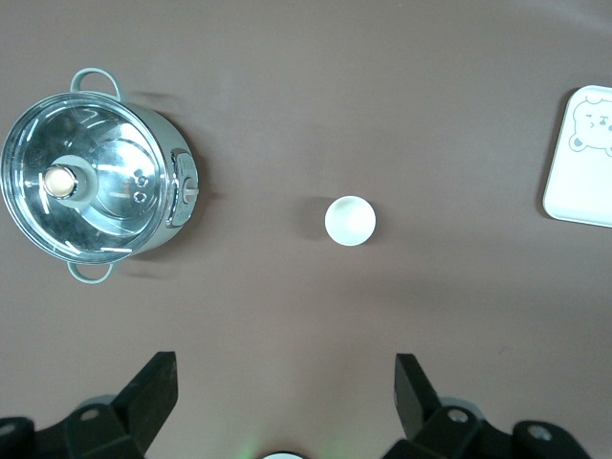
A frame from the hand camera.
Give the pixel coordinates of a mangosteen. not in frame
Locate the lidded pot with one point. column 95, row 190
